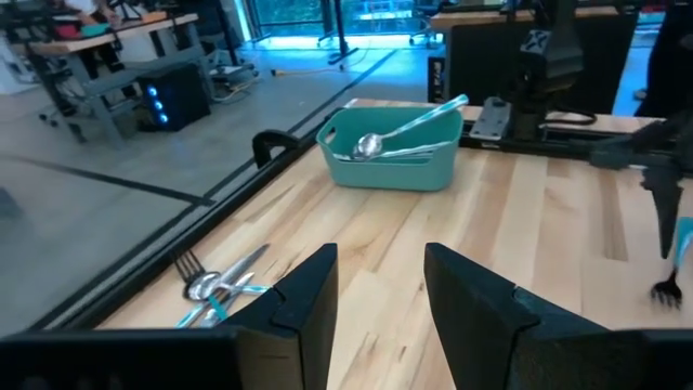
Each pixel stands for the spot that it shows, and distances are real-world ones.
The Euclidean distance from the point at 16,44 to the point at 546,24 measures 3.7 m.
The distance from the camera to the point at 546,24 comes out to 0.5 m.
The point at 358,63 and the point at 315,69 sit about 0.5 m from each other.
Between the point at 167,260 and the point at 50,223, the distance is 2.3 m.
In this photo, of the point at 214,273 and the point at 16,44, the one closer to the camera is the point at 214,273.
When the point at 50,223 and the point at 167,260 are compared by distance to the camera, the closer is the point at 167,260.
